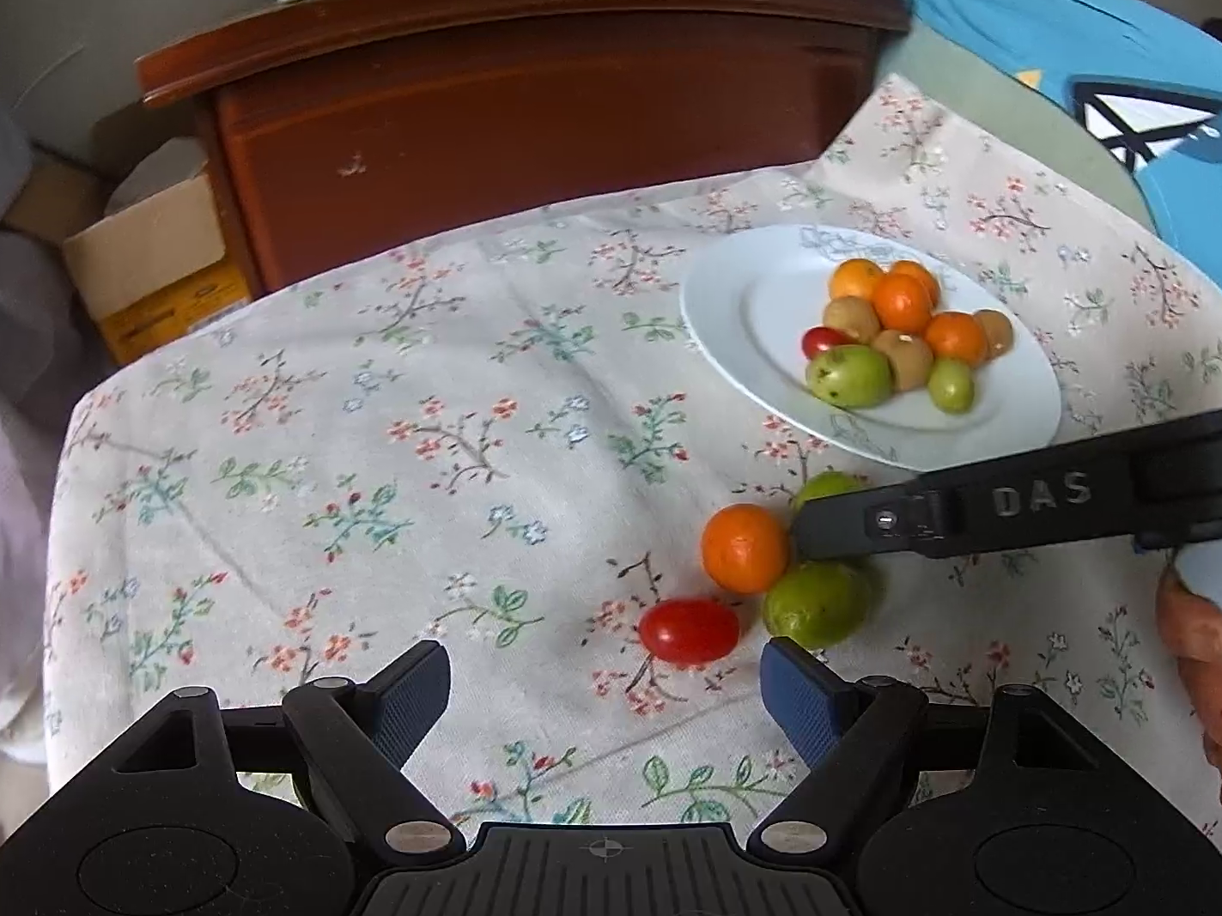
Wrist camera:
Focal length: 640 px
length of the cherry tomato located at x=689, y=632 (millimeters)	32
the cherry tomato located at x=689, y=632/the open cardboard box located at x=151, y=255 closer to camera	cherry tomato
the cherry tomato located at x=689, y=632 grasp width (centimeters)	2
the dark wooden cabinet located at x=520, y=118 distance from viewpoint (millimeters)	314
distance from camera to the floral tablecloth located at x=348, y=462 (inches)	10
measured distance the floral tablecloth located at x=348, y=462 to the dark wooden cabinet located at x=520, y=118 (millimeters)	216
